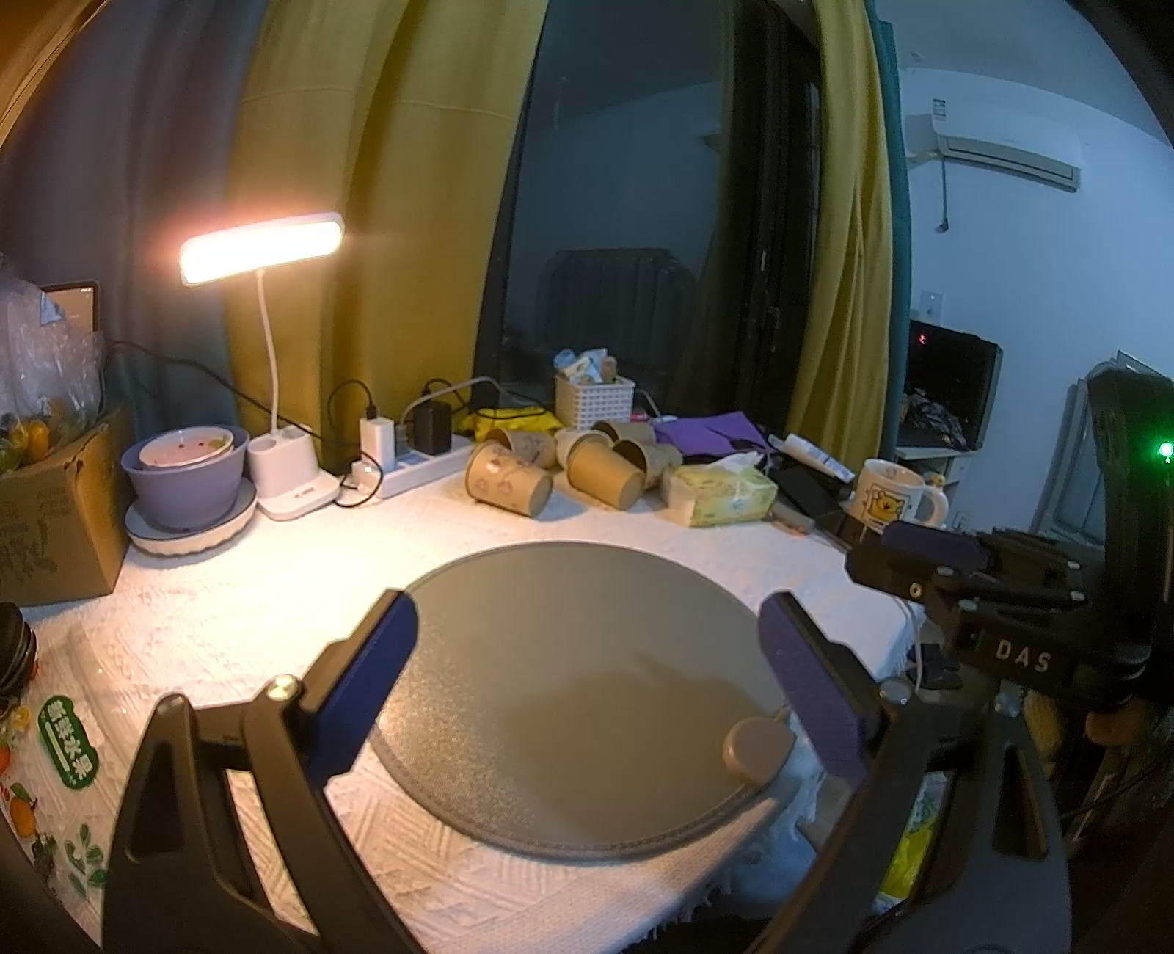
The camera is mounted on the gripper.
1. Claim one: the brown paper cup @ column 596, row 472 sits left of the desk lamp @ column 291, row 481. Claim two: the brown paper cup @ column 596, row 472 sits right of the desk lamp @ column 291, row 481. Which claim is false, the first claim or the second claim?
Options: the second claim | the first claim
the first claim
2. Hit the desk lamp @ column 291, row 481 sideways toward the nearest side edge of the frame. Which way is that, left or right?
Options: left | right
left
